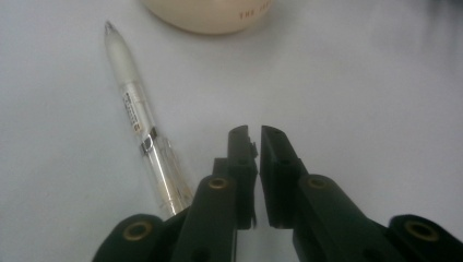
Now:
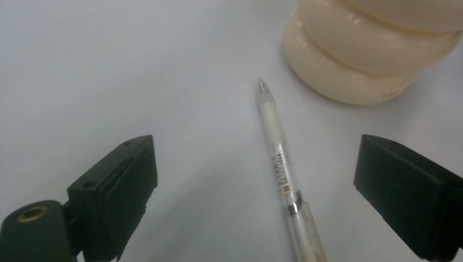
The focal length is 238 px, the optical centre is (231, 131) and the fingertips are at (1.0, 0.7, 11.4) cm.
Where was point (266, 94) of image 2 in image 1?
[114, 35]
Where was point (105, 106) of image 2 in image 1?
out of view
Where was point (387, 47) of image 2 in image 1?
out of view
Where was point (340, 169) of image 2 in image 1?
[206, 99]
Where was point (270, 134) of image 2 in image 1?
[119, 74]
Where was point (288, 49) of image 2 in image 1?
out of view
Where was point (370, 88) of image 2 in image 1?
[223, 7]
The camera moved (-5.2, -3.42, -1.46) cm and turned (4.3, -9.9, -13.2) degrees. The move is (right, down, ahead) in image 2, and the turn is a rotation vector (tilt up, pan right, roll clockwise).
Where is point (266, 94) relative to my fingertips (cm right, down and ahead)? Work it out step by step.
In image 1: (114, 35)
Lens distortion: small
With the camera's turn undone = (114, 35) rotated by (-4.3, 9.9, 13.2) degrees = (184, 42)
Parallax in x = 184 - 266 = -82 px
Pixels from centre = 184 - 231 = -47 px
Depth = (focal length * move right - pixels from centre * move ahead) / parallax = (238 * (-5.2) - (-47) * (-1.46)) / (-82) = (-1237.6 - 68.62) / (-82) = -1306.22 / (-82) = 15.9 cm
Right of the camera = (x - centre x) * depth / focal length = (266 - 231) * 15.9 / 238 = 2.3 cm
Down from the camera = (y - centre y) * depth / focal length = (94 - 131) * 15.9 / 238 = -2.5 cm
Offset = (right, down, depth) - fingertips = (2.3, -2.5, 15.9) - (1.0, 0.7, 11.4) = (1.3, -3.2, 4.5) cm
Is that point where the fingertips would close? no
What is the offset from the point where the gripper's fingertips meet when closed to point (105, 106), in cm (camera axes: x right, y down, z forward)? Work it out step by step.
In image 1: out of view, so can't triangulate
Estimated depth: about 15.5 cm
Right of the camera = (x - centre x) * depth / focal length = (105 - 231) * 15.5 / 238 = -8.2 cm
Down from the camera = (y - centre y) * depth / focal length = (106 - 131) * 15.5 / 238 = -1.6 cm
Offset = (right, down, depth) - fingertips = (-8.2, -1.6, 15.5) - (1.0, 0.7, 11.4) = (-9.2, -2.3, 4.1) cm
Is that point where the fingertips would close? no
